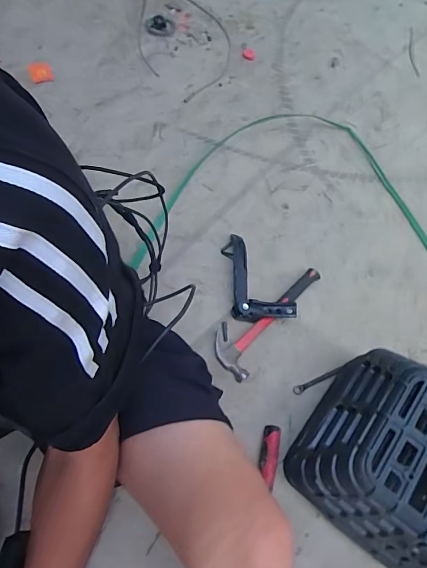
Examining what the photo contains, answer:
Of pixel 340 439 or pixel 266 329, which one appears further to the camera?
pixel 266 329

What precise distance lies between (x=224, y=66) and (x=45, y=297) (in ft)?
3.359

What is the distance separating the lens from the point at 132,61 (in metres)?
1.012

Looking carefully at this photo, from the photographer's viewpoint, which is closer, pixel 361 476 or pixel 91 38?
pixel 361 476

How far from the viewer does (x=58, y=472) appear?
0.366 meters

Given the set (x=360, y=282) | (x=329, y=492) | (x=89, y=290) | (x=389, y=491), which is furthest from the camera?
(x=360, y=282)

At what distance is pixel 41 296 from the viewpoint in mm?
206

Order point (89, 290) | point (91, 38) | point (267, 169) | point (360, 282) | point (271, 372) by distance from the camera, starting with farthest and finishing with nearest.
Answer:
1. point (91, 38)
2. point (267, 169)
3. point (360, 282)
4. point (271, 372)
5. point (89, 290)

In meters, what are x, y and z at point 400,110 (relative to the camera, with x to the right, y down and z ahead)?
(0.495, -0.461, 1.030)

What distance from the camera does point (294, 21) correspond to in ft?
3.678

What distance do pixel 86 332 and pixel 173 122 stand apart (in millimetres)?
819

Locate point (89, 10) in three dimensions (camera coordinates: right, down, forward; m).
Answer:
(-0.342, -0.754, 1.074)

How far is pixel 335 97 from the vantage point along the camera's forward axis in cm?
104.4

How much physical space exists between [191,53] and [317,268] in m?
0.678

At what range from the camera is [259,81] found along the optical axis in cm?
103.1

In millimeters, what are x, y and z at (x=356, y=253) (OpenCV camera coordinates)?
(312, -67, 852)

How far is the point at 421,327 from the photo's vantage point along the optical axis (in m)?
0.804

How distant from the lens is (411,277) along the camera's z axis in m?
0.851

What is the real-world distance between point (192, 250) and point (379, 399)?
462 mm

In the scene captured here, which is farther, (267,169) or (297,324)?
(267,169)

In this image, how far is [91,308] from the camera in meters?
0.245

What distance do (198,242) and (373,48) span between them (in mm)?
815

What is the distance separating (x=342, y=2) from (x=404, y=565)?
138.1 cm
